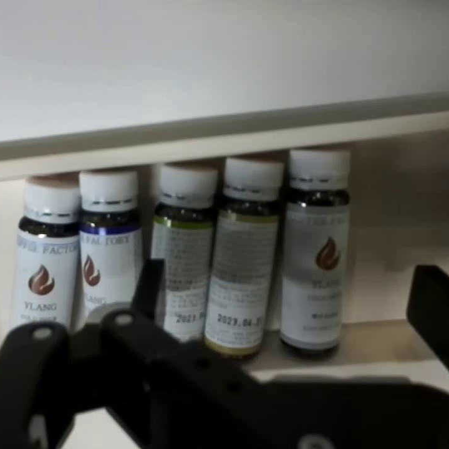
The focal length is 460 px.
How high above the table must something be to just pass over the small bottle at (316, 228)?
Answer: Roughly 2.1 cm
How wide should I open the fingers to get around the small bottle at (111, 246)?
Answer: Roughly 2.3 cm
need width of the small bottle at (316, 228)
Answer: Roughly 2.3 cm
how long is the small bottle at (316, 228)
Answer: Roughly 8.2 cm
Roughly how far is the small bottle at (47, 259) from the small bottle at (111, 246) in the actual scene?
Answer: Roughly 2.6 cm
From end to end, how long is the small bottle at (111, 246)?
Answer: Roughly 5.3 cm
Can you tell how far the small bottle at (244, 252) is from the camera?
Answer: Roughly 17.5 cm
